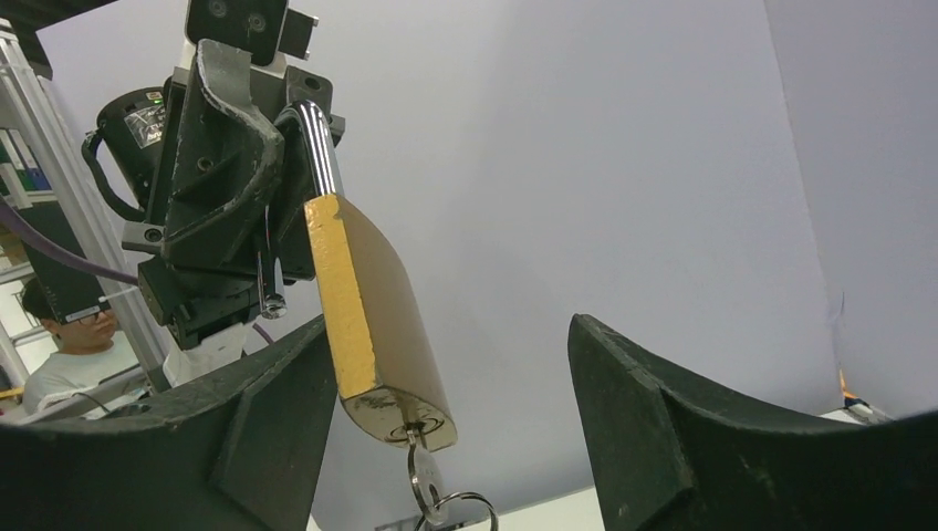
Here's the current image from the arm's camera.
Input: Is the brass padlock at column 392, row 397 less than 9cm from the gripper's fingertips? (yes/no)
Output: yes
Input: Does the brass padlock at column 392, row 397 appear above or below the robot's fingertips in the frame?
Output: below
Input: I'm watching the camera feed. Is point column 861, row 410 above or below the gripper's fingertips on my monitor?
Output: below
